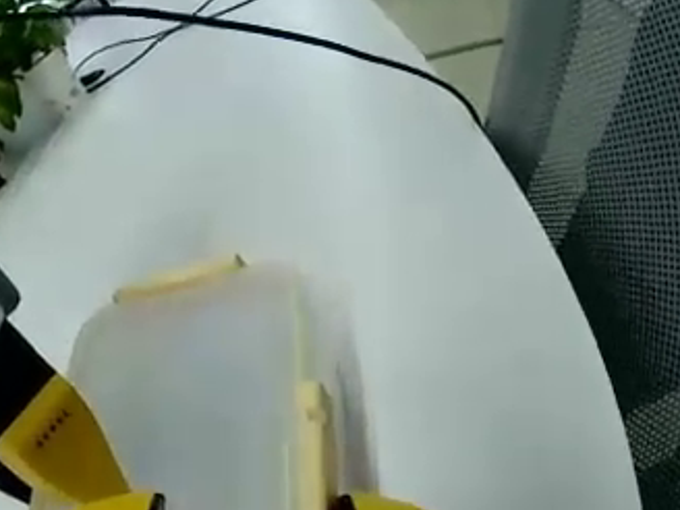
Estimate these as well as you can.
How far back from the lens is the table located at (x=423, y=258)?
Measured from the camera, the table located at (x=423, y=258) is 23.3 cm away.
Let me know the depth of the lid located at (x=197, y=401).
The lid located at (x=197, y=401) sits 21.2 cm from the camera.
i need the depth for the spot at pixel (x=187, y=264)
By my estimate, the spot at pixel (x=187, y=264) is 28.1 cm from the camera.
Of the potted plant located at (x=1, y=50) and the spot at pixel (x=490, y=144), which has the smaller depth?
Of the potted plant located at (x=1, y=50) and the spot at pixel (x=490, y=144), nearest the camera position is the spot at pixel (x=490, y=144).
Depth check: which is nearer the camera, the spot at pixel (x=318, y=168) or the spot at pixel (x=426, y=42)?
Between the spot at pixel (x=318, y=168) and the spot at pixel (x=426, y=42), the one more in the foreground is the spot at pixel (x=318, y=168).
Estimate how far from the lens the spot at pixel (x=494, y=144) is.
The camera sees the spot at pixel (x=494, y=144) at a depth of 28.2 cm.
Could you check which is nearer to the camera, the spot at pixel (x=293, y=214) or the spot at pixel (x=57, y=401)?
Of the two, the spot at pixel (x=293, y=214) and the spot at pixel (x=57, y=401), the one nearest the camera is the spot at pixel (x=57, y=401).
